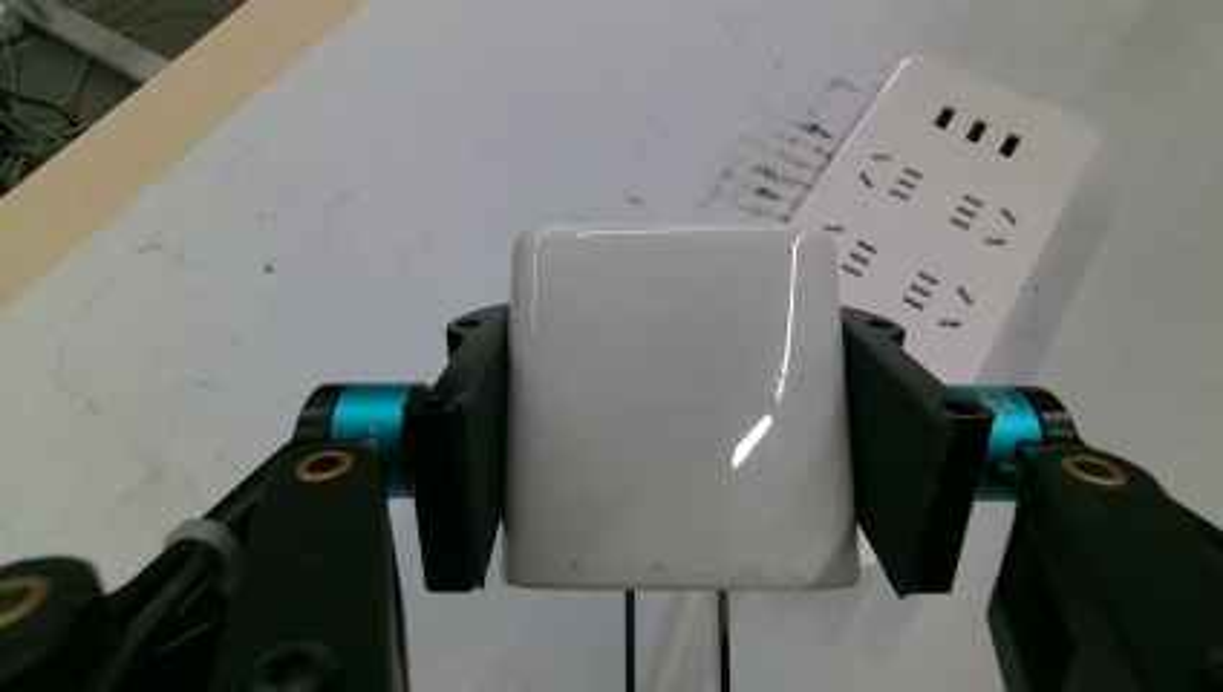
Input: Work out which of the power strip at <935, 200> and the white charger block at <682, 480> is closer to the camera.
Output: Pretty sure it's the white charger block.
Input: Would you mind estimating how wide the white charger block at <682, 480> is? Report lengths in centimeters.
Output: About 4.9 cm.
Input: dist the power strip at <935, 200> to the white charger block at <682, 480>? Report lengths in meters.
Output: Around 0.214 m.
